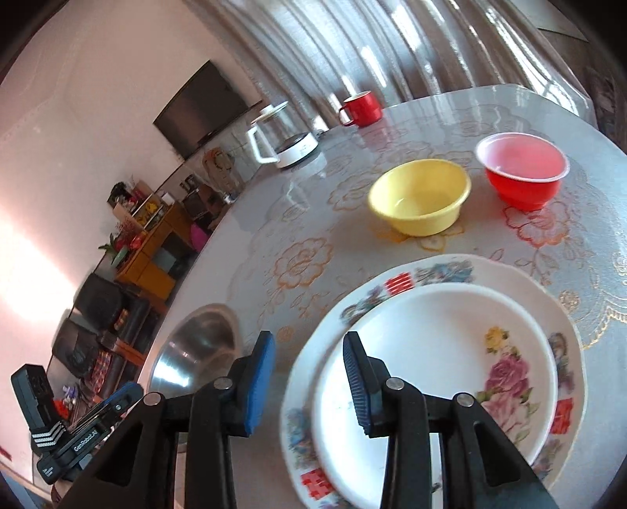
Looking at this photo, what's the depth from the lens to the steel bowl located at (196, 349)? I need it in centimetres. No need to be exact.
27 centimetres
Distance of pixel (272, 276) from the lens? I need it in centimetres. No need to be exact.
33 centimetres
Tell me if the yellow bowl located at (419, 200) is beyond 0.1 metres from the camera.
yep
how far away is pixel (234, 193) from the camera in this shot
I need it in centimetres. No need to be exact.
223 centimetres
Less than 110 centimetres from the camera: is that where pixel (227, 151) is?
nope
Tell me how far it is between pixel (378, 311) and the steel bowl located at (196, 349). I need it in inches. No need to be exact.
9 inches
